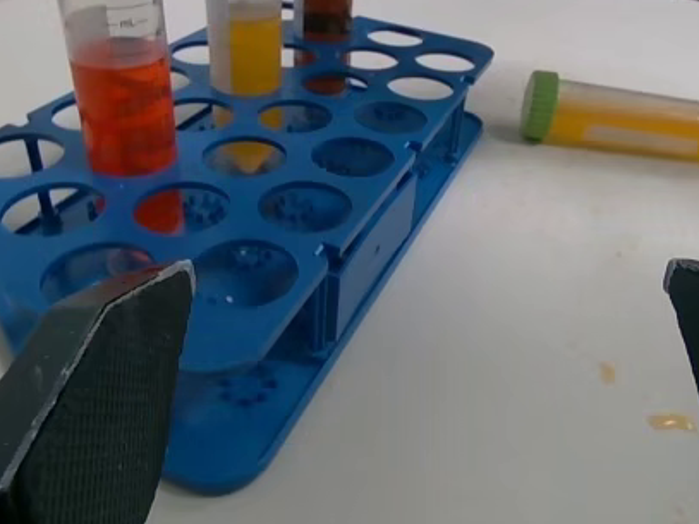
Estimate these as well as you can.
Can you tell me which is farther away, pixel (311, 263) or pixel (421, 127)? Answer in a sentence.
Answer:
Pixel (421, 127) is further.
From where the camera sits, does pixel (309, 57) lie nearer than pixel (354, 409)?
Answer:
Nope.
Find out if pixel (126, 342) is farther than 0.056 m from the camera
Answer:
Yep.
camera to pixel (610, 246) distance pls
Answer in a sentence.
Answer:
Its depth is about 0.273 m.
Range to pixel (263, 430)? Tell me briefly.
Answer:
Somewhere near 0.187 m.
